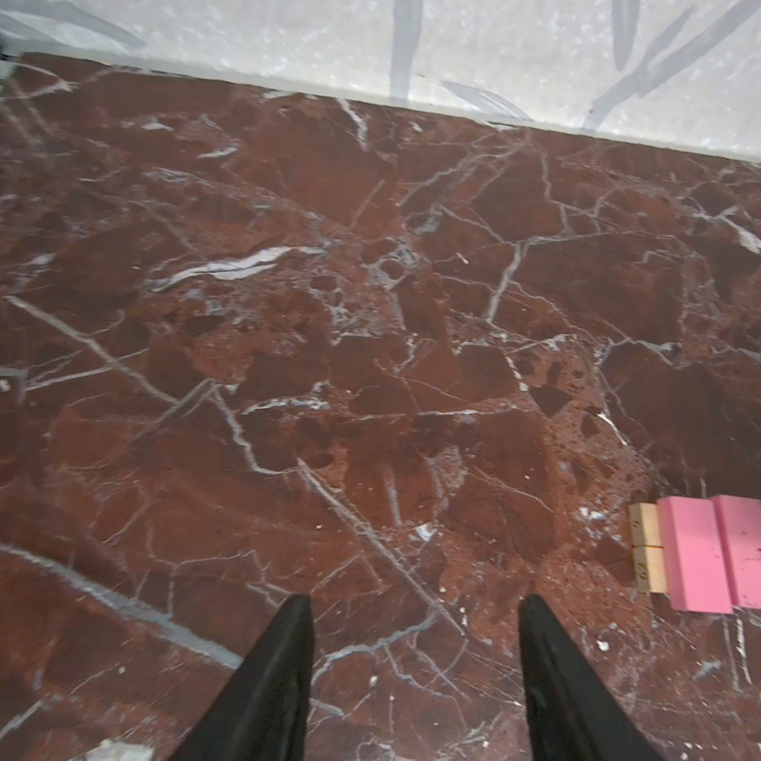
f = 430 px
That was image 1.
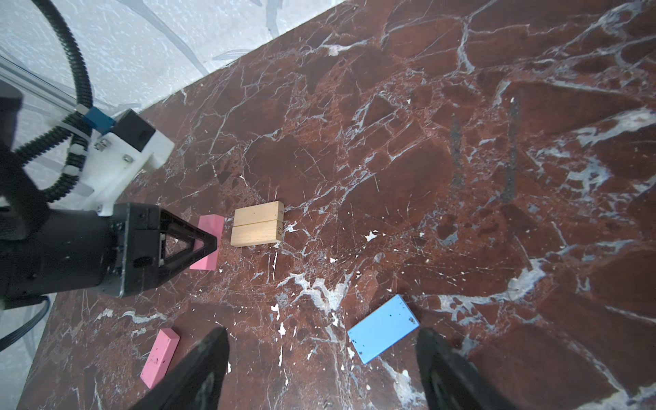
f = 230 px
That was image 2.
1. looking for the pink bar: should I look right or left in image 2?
left
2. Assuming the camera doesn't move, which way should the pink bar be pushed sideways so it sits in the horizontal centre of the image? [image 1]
left
